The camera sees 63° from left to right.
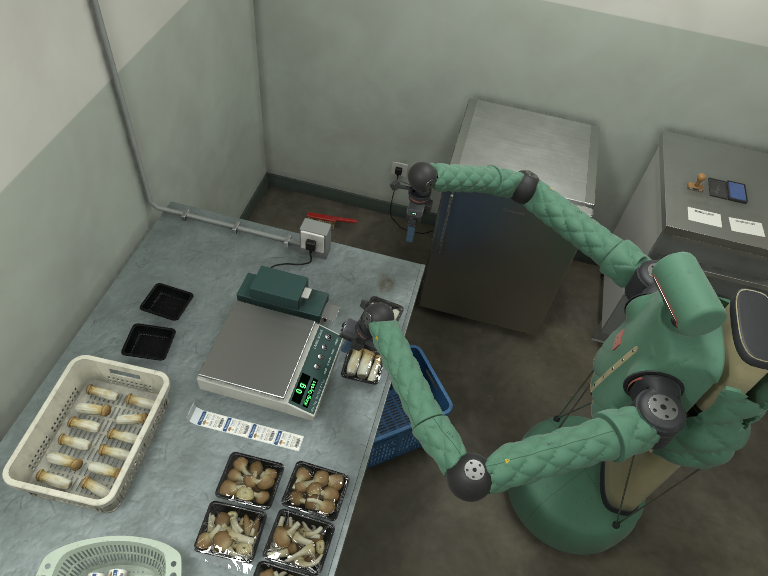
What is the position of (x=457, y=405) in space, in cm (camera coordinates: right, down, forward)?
(33.4, 53.3, 286.3)

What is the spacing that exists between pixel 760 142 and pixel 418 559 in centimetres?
226.0

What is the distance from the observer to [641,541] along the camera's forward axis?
254.5cm

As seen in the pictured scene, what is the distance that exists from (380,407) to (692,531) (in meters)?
1.572

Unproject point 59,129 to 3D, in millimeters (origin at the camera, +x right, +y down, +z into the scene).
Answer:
(-908, -444, 1765)

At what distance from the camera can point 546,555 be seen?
2479mm

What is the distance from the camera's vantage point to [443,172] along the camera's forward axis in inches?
74.38

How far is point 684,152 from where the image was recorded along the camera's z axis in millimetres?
2690

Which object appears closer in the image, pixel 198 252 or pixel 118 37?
pixel 118 37

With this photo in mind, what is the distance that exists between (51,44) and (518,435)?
226.4cm

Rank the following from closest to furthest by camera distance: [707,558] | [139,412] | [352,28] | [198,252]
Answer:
[139,412] < [198,252] < [707,558] < [352,28]

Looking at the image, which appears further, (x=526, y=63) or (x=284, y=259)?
(x=526, y=63)

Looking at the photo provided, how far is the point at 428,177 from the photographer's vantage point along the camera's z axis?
184.3 centimetres

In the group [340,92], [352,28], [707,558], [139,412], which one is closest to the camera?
[139,412]

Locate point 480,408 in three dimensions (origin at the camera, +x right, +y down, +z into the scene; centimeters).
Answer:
(43.8, 54.7, 286.3)

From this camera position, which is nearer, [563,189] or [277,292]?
[277,292]

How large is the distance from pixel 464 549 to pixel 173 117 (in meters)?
2.005

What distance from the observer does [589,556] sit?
2.490 metres

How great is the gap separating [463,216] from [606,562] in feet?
4.882

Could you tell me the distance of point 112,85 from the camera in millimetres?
1956

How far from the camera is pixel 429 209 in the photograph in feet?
6.409

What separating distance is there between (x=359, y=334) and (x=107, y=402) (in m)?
0.772

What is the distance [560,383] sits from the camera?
298.4cm
